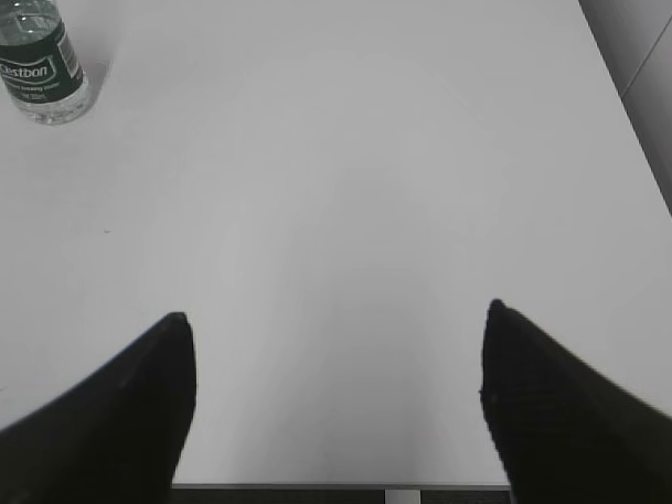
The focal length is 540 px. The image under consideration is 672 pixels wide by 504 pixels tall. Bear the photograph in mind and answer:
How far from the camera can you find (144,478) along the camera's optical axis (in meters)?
0.095

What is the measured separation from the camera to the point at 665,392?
35.8cm

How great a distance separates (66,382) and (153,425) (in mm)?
276

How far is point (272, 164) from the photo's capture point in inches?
17.37

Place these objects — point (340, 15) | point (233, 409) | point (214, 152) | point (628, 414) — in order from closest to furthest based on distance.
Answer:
point (628, 414) < point (233, 409) < point (214, 152) < point (340, 15)

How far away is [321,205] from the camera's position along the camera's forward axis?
1.386ft

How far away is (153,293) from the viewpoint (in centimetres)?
37.2

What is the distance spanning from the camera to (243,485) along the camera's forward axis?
31.4cm

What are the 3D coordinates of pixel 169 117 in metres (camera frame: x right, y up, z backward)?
(-0.142, 0.115, -0.462)

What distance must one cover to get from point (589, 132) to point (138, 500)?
19.58 inches

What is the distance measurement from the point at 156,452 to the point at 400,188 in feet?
1.178

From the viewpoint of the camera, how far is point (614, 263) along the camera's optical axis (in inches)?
16.20

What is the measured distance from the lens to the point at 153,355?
9.9 cm

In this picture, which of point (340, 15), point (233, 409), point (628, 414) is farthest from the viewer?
point (340, 15)

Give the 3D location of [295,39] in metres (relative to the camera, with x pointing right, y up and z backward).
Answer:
(-0.040, 0.211, -0.532)

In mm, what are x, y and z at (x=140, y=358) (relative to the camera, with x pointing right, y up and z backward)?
(-34, -19, -97)

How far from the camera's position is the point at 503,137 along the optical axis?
47.7cm

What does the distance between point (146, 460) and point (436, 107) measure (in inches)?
17.69

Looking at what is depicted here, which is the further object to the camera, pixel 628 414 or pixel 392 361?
pixel 392 361

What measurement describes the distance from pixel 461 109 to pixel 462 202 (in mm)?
110

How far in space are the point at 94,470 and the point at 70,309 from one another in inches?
12.55

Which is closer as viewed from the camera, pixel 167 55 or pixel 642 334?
pixel 642 334
